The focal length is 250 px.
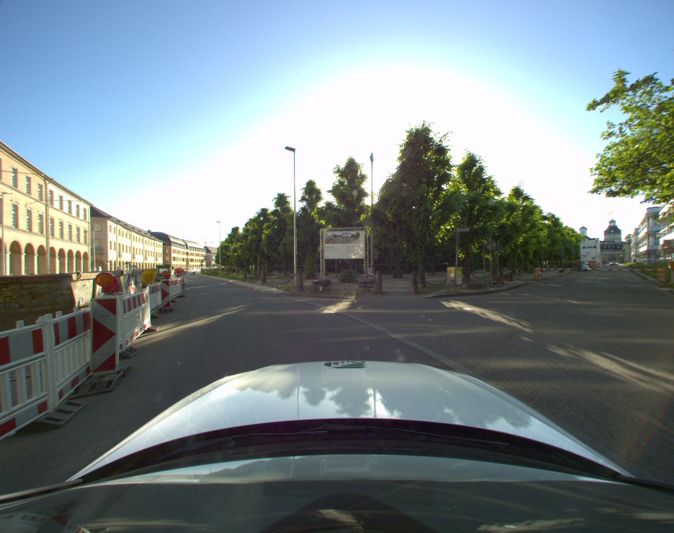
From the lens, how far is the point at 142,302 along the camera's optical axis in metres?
11.8

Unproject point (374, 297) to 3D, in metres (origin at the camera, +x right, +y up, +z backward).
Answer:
(1.56, -1.51, -11.90)

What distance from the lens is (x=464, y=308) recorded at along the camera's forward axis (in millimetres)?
8528

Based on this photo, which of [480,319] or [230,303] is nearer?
[480,319]

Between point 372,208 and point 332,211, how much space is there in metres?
5.30

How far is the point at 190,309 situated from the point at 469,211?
1880 centimetres

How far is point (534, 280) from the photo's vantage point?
20.5 metres

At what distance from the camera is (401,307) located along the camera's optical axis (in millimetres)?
8882

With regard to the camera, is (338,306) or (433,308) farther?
(338,306)

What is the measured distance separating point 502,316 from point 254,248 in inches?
1294

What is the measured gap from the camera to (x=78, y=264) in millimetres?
43264

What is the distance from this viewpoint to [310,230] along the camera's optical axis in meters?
24.7

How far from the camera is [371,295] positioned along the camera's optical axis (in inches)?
496

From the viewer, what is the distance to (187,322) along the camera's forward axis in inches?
293

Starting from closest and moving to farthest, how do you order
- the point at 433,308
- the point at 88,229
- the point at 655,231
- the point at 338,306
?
the point at 433,308 → the point at 338,306 → the point at 88,229 → the point at 655,231

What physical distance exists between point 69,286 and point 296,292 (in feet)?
30.0

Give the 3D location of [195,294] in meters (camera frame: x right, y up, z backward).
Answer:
(-8.72, -1.76, -15.09)

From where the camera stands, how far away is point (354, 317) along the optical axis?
745 centimetres

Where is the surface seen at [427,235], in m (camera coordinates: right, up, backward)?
(5.04, 1.71, -14.77)

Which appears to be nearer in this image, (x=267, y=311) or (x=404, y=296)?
(x=267, y=311)

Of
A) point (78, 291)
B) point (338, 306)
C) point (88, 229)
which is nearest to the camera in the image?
point (78, 291)

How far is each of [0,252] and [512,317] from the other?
140 ft

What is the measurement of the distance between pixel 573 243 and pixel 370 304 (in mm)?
67956
